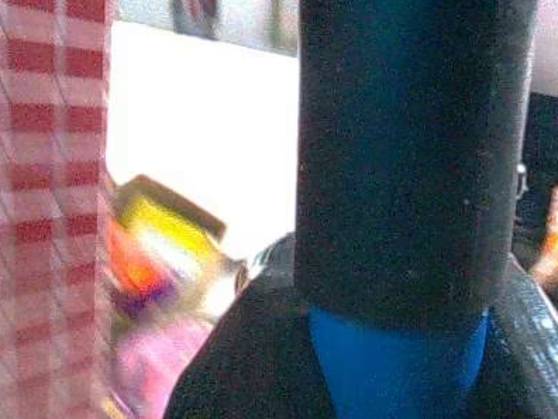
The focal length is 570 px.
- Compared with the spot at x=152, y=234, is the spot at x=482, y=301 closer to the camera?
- yes
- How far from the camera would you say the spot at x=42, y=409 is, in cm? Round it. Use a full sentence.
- The spot at x=42, y=409 lies at roughly 57 cm from the camera.
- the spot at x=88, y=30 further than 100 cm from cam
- no
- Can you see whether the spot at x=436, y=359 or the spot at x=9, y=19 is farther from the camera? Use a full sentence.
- Out of the spot at x=436, y=359 and the spot at x=9, y=19, the one further from the camera is the spot at x=9, y=19.
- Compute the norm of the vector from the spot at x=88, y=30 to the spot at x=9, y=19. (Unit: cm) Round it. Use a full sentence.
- The segment joining the spot at x=88, y=30 and the spot at x=9, y=19 has a length of 7 cm.
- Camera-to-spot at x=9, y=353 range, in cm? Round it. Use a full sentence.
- From where the picture was taken, the spot at x=9, y=353 is about 53 cm away.
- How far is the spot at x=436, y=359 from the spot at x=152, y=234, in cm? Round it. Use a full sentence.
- The direct distance between the spot at x=436, y=359 and the spot at x=152, y=234 works out to 105 cm.
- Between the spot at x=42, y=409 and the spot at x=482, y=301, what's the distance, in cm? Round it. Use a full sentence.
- A string stretched from the spot at x=42, y=409 to the spot at x=482, y=301 would measure 60 cm.
